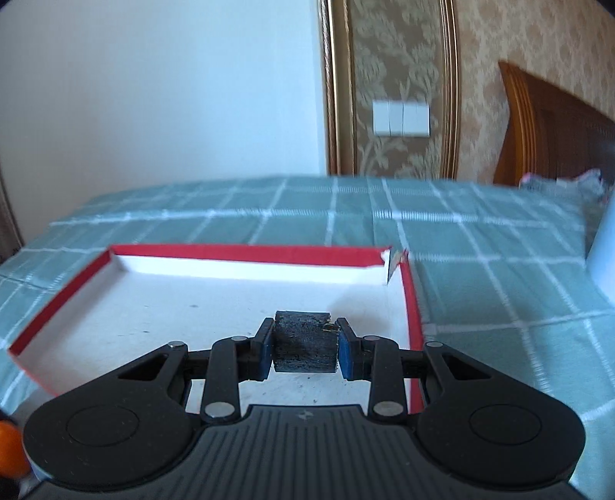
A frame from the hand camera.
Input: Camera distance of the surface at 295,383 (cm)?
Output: 17.2
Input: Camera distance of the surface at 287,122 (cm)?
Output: 73.7
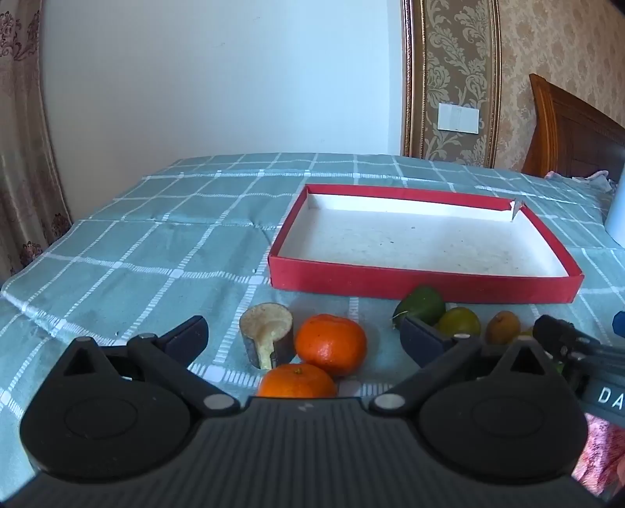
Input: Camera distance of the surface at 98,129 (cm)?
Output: 74.6
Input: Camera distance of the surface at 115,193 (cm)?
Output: 86.7
